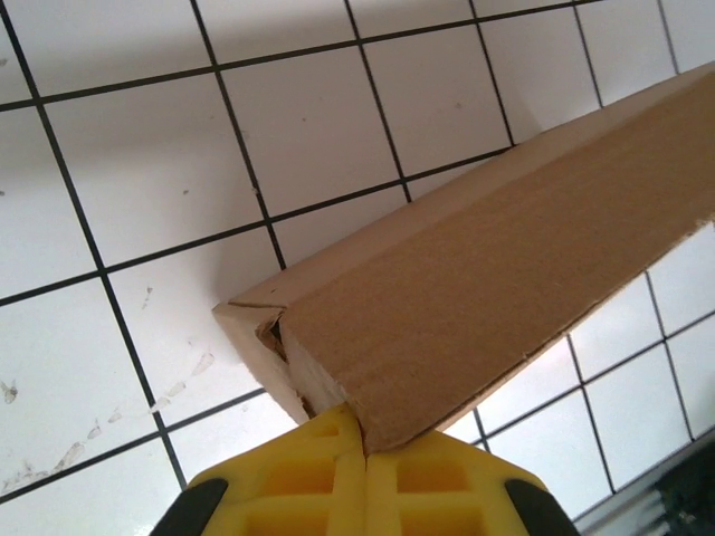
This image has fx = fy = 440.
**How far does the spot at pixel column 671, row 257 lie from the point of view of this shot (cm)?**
39 centimetres

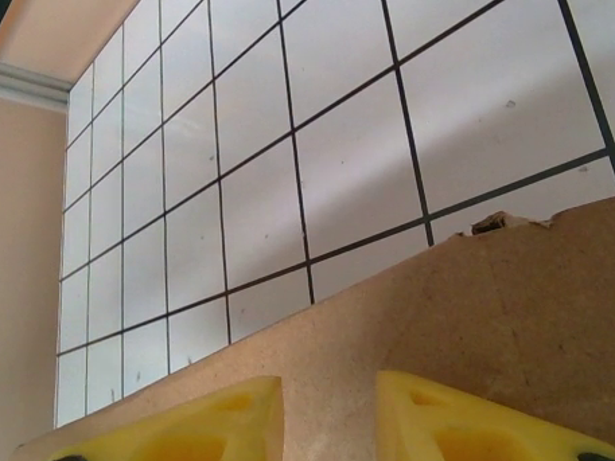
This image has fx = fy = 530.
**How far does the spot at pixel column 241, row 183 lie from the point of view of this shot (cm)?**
43 centimetres

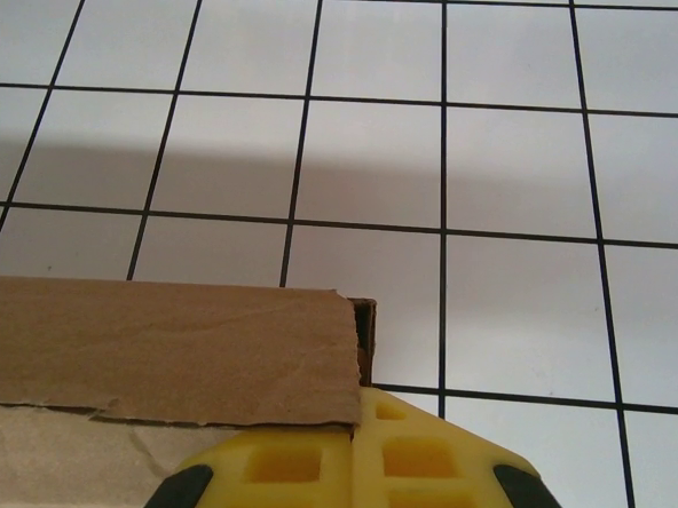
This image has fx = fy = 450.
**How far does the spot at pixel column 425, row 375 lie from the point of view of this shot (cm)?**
26 centimetres

